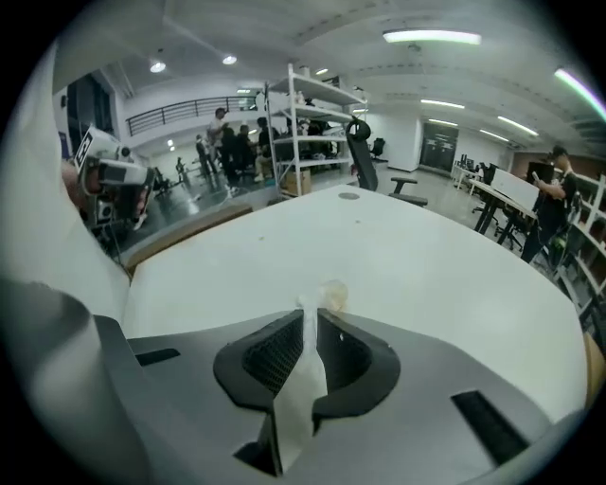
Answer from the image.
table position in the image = (407, 257)
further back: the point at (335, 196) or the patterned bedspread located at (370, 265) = Not in this picture
